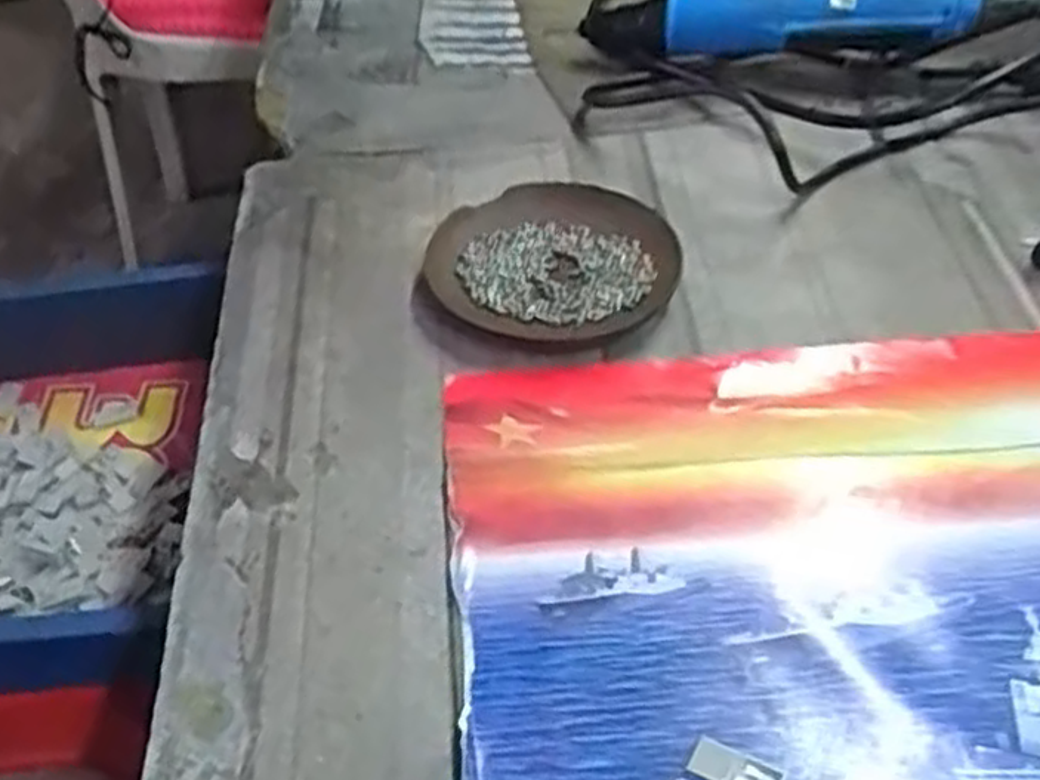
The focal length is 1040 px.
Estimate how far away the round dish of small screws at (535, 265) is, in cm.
48.7
